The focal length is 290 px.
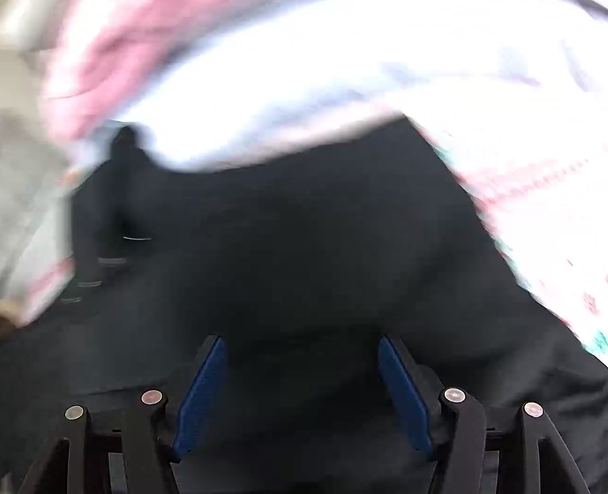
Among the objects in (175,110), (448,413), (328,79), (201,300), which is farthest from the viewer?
(175,110)

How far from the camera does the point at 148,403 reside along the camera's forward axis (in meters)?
0.067

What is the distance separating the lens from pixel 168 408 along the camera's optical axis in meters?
0.068

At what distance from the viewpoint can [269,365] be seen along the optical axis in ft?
0.424

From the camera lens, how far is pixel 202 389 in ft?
0.286

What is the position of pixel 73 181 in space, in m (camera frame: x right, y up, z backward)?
(-0.313, 0.094, -0.296)

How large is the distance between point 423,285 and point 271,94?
19.8 cm

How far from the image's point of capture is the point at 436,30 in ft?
0.537

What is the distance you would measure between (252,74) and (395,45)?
12.6 centimetres

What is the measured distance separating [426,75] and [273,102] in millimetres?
131

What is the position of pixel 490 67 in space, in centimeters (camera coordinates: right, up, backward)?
(15.7, 15.5, -17.2)

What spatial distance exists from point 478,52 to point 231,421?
307 mm

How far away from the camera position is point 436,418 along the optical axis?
6.4cm

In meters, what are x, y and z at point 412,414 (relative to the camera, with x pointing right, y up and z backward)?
(0.034, -0.052, -0.075)

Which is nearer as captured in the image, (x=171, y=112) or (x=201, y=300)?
(x=201, y=300)

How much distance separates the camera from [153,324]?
156 millimetres

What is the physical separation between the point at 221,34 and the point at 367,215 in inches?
9.39

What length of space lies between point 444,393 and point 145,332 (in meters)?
0.165

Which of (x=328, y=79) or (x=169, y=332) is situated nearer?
(x=169, y=332)

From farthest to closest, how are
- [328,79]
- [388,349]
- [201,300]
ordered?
[328,79], [201,300], [388,349]

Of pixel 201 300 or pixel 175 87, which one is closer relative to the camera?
pixel 201 300

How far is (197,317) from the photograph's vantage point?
0.491 feet

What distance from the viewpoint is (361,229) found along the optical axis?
5.65 inches
